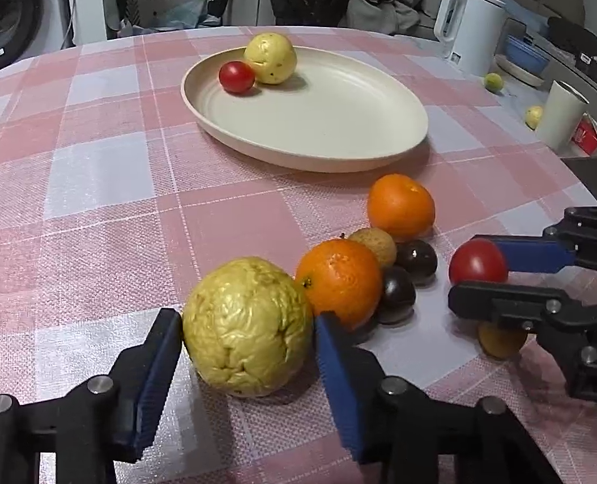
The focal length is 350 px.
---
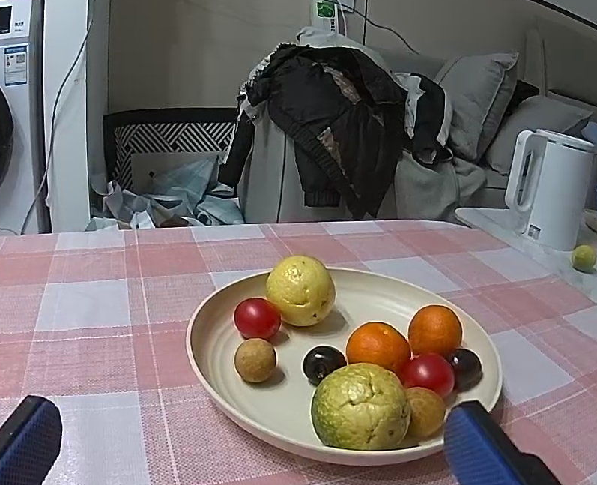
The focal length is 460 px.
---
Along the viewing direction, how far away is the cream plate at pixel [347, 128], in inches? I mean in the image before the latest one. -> 10.4
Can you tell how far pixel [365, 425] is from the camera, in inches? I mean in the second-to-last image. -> 2.8
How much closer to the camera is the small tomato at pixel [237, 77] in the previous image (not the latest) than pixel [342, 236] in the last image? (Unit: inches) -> 9.9
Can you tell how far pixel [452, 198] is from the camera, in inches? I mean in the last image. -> 49.8
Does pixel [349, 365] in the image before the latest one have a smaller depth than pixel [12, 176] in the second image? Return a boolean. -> true
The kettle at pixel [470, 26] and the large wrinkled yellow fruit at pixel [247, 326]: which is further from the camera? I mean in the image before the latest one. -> kettle
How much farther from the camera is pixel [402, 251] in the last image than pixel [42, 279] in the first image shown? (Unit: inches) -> 13.6
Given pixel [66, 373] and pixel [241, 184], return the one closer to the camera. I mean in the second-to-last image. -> pixel [66, 373]
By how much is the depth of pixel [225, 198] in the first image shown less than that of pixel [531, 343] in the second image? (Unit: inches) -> 5.3
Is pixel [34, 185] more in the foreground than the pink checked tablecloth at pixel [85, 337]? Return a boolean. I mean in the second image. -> false
